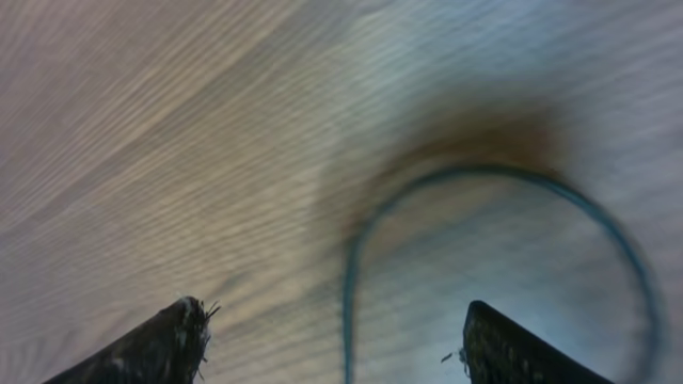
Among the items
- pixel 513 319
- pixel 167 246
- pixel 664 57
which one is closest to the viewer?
pixel 664 57

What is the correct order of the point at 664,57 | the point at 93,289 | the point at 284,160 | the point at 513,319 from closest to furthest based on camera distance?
the point at 664,57
the point at 513,319
the point at 284,160
the point at 93,289

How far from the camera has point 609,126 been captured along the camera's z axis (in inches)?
4.57

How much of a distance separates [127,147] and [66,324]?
17.5 cm

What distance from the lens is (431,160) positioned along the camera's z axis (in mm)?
140

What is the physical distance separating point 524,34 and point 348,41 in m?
0.065

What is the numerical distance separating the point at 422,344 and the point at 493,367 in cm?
8.3

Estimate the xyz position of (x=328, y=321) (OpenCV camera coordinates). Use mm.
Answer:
(-5, 67, 177)

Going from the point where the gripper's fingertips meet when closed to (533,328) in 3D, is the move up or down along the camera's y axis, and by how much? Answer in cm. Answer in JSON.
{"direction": "down", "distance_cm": 2.1}

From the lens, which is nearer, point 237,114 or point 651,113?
point 651,113

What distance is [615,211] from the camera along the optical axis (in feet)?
0.396

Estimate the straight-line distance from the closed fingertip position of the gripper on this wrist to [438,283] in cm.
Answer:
7.1

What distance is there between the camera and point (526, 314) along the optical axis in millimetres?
139

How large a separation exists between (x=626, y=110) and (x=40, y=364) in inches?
17.45

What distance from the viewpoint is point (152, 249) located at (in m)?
0.216

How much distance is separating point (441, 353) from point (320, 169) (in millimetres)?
101

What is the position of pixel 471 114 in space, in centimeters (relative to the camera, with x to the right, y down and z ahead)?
(5.0, -2.9, 13.1)

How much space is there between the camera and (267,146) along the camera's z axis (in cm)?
16.8

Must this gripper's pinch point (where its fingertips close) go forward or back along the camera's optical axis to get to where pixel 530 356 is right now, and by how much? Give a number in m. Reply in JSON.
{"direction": "back", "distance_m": 0.028}

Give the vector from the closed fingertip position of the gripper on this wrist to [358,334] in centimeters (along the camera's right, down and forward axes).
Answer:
(1.0, 3.7, 7.7)

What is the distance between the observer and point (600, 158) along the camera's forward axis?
0.119 m

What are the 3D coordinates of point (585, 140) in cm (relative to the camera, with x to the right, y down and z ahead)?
(8.6, -1.8, 11.9)

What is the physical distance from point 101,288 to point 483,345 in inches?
10.30

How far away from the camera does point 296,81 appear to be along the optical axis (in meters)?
0.155

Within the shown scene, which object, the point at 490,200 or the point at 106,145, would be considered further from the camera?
the point at 106,145

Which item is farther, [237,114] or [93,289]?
[93,289]

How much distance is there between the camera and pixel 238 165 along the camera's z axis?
177mm
